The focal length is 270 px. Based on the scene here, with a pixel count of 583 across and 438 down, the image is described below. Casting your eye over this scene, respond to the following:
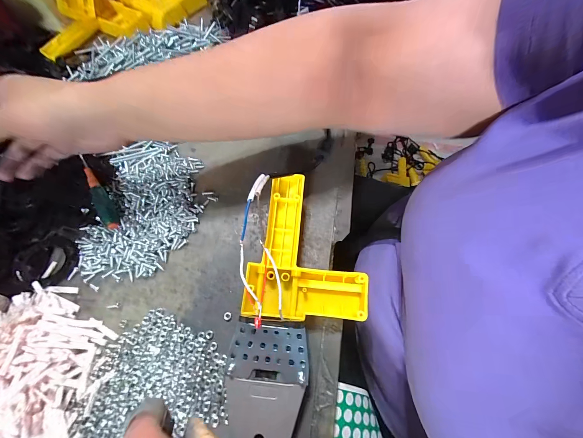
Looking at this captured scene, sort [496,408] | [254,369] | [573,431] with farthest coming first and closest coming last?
[254,369], [496,408], [573,431]

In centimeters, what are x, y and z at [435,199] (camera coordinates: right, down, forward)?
(12.4, -1.6, 22.8)

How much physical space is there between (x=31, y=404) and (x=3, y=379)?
3.4 centimetres

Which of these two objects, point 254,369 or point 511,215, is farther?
point 254,369

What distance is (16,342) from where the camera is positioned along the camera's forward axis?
0.24 m

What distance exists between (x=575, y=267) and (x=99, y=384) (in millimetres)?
363

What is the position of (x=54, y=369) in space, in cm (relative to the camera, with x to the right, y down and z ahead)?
(-20.8, 13.2, 23.4)

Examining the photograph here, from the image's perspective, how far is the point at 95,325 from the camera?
0.26 m

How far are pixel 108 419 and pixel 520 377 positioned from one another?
30.7 centimetres

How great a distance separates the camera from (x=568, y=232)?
151 millimetres

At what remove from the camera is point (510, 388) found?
0.15 metres

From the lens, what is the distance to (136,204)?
0.31 m

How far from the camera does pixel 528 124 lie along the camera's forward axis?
17.6 centimetres

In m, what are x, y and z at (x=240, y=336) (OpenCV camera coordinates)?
(-0.045, 0.104, 0.233)

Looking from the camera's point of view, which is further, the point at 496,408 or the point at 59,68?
the point at 59,68

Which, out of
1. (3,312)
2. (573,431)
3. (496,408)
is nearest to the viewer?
(573,431)

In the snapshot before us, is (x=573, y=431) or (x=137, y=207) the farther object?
(x=137, y=207)

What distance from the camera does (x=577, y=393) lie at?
5.27 inches

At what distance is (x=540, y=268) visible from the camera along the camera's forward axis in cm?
15.8

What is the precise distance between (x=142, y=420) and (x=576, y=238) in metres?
0.27

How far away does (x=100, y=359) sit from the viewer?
249 millimetres

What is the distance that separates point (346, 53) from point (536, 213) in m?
0.18

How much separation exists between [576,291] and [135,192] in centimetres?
38.5
